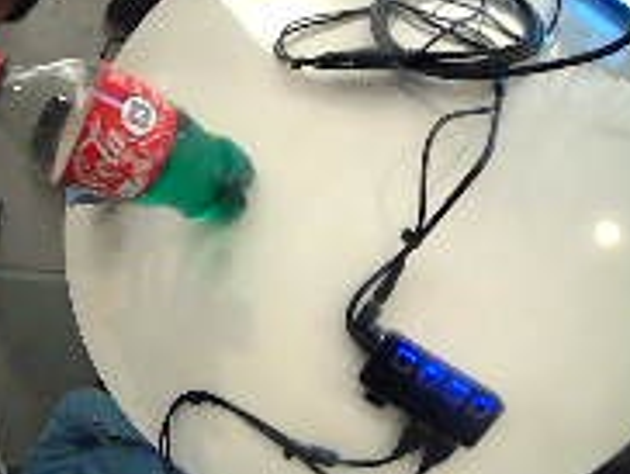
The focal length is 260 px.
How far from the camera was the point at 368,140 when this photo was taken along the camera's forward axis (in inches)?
7.35

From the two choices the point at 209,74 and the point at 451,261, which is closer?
the point at 451,261

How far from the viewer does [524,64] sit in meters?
0.137

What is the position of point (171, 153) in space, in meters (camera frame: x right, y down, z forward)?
(-0.083, -0.049, 0.139)

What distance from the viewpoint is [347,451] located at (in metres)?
0.152

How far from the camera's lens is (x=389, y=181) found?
0.174 m

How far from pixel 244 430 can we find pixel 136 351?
18.2 centimetres

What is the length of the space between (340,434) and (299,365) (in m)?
0.061

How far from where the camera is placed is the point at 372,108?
0.191m

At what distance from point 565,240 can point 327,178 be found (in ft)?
0.559

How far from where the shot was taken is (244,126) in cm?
24.8

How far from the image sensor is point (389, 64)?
0.167m

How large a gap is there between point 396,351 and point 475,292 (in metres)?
0.061

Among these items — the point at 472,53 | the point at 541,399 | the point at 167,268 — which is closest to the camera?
the point at 541,399

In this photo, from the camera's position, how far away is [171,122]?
136 millimetres

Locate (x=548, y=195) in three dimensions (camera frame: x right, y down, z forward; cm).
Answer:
(14.6, -3.1, 12.5)

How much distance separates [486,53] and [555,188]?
0.104 meters

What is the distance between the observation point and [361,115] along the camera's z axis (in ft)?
0.634

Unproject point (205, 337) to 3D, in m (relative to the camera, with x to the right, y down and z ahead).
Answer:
(-0.103, 0.090, 0.224)

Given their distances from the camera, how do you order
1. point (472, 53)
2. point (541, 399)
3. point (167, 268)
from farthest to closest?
point (167, 268) → point (472, 53) → point (541, 399)

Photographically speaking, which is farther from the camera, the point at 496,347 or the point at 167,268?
the point at 167,268

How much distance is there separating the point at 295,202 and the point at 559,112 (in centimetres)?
21.1
